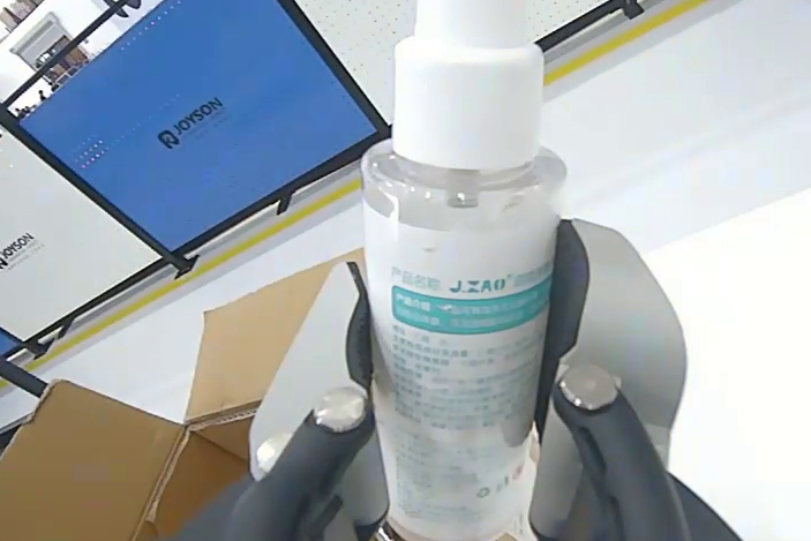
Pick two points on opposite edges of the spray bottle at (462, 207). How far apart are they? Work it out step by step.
Physical size ≈ 3.3 cm
Endpoints: (365, 212), (554, 204)
Size in the image = √((554 − 365)² + (212 − 204)²) = 189 px
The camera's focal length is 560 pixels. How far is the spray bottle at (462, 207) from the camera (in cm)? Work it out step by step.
Depth = focal length × physical size ÷ size in the image = 560 × 3.3 ÷ 189 = 9.8 cm
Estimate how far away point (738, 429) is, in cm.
41.9
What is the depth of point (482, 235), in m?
0.092
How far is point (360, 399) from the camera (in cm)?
8.6
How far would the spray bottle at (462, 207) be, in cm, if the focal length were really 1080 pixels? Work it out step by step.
Depth = focal length × physical size ÷ size in the image = 1080 × 3.3 ÷ 189 = 18.9 cm
